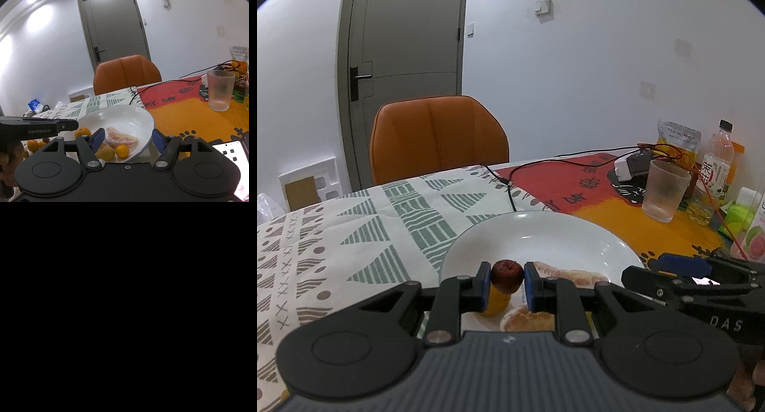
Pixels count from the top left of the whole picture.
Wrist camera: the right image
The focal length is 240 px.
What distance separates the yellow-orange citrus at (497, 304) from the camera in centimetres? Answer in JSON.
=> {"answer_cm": 19.1}
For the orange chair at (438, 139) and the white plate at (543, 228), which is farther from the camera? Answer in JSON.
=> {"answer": "orange chair"}
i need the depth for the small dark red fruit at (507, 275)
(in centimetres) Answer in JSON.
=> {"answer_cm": 13.2}
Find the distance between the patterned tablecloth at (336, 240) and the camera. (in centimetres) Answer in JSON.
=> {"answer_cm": 27.2}
